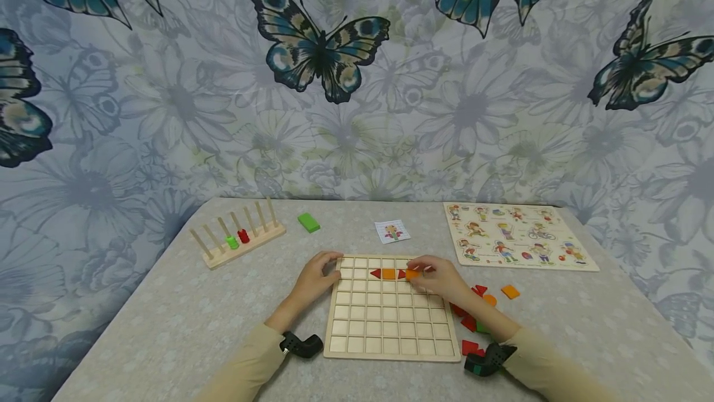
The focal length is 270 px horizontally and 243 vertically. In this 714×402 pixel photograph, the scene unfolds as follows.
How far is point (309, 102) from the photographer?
0.564 meters

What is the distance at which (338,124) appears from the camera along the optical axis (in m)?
0.572

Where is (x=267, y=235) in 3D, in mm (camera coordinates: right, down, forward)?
(-228, 93, 626)

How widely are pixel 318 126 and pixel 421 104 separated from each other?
9.01 inches

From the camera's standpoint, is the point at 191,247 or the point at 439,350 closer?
the point at 439,350

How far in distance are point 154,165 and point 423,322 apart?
2.171 ft

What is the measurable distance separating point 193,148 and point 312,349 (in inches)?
21.70

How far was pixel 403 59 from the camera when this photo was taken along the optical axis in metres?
0.493

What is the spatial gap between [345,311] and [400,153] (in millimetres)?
397

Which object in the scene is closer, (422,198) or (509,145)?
(509,145)

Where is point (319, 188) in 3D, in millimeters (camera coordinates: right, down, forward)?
(-127, -32, 745)

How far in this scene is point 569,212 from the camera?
2.307 ft

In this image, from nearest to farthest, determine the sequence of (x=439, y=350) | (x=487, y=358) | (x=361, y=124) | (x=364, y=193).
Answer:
(x=487, y=358) < (x=439, y=350) < (x=361, y=124) < (x=364, y=193)

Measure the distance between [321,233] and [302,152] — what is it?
0.226m

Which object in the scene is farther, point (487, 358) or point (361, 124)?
point (361, 124)

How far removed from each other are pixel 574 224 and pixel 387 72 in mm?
604

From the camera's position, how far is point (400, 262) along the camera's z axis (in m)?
0.573

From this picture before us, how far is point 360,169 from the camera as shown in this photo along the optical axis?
0.680 metres

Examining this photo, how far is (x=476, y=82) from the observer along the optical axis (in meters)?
0.513

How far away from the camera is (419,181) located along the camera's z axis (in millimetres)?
702

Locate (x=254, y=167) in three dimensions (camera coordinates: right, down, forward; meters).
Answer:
(-0.273, -0.087, 0.662)

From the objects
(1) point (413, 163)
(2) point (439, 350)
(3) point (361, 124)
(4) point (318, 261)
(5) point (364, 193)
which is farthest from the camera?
(5) point (364, 193)

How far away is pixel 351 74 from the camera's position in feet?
1.675
